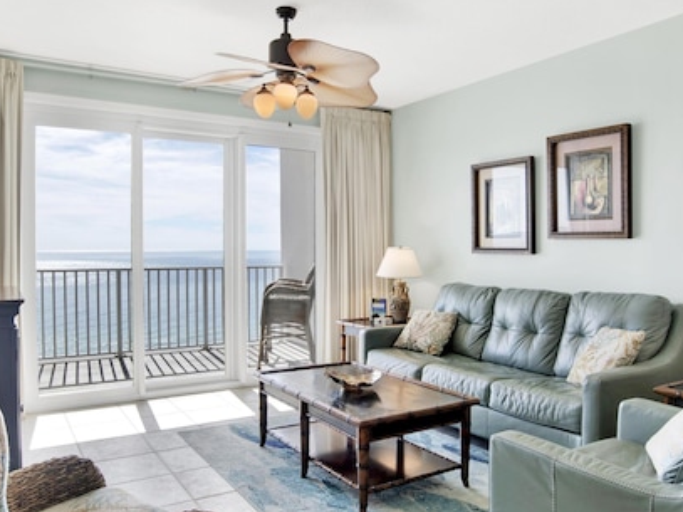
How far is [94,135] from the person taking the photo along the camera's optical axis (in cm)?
475

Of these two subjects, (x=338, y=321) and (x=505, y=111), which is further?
(x=338, y=321)

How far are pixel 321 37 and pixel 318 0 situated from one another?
22.8 inches

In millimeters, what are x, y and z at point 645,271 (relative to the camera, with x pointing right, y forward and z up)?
(1896, 3754, -94)

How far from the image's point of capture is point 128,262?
16.2 ft

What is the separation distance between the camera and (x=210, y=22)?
3599 millimetres

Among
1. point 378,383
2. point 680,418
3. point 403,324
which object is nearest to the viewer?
point 680,418

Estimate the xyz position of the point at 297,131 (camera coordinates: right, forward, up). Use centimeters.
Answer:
(-40, 555, 114)

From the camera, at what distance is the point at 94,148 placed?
4.75 metres

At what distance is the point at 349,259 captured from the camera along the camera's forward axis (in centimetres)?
572

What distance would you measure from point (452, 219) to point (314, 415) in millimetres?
2621

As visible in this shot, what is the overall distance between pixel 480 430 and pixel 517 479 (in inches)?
67.3

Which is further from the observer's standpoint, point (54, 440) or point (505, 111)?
point (505, 111)

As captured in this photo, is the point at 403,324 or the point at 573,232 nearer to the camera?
the point at 573,232

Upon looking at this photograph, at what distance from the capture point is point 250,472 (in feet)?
10.9

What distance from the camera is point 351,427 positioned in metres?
2.78

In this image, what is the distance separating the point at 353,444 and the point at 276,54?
2.15 m

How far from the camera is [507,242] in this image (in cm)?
467

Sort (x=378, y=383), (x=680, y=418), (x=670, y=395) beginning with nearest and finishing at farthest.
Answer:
(x=680, y=418) < (x=670, y=395) < (x=378, y=383)

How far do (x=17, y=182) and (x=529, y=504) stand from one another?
13.0 feet

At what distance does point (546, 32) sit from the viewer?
149 inches

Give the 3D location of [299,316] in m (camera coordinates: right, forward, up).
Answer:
(-0.39, 5.65, -0.56)

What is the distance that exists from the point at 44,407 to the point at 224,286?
1.65 meters
